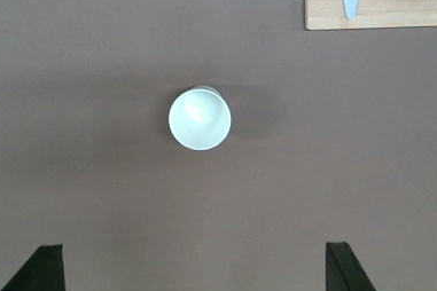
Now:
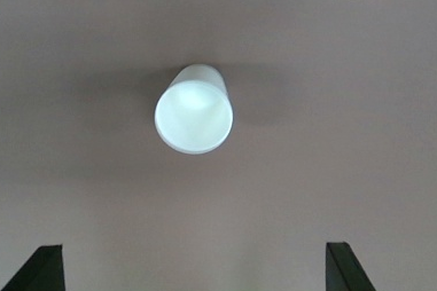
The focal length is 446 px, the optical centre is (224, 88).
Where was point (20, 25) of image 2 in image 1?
[61, 51]
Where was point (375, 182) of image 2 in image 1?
[352, 191]
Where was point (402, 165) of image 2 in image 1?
[373, 175]
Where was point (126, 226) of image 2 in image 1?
[135, 233]
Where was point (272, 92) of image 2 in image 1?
[263, 109]
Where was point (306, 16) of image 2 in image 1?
[289, 46]
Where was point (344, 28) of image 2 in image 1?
[319, 55]
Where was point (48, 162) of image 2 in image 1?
[71, 170]
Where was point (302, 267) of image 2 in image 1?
[291, 276]
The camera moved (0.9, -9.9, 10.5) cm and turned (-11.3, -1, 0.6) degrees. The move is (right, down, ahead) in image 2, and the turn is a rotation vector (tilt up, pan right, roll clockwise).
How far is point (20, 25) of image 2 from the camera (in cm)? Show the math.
In image 1: (61, 51)
Lens distortion: small
With the camera's turn undone = (61, 51) rotated by (11.3, 1, -0.6) degrees = (63, -38)
Disparity in y = -38 − 25 = -63 px
Pixels from centre = -38 − 88 = -126 px
Depth = (focal length × move down − pixels from centre × move ahead) ÷ disparity = (446 × (-9.9) − (-126) × 10.5) ÷ (-63) = (-4415.4 − (-1323)) ÷ (-63) = -3092.4 ÷ (-63) = 49.1 cm
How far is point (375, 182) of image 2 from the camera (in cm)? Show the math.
In image 1: (352, 191)
Lens distortion: small
With the camera's turn undone = (352, 191) rotated by (11.3, 1, -0.6) degrees = (358, 100)
Disparity in y = 100 − 182 = -82 px
Pixels from centre = 100 − 88 = 12 px
Depth = (focal length × move down − pixels from centre × move ahead) ÷ disparity = (446 × (-9.9) − 12 × 10.5) ÷ (-82) = (-4415.4 − 126) ÷ (-82) = -4541.4 ÷ (-82) = 55.4 cm
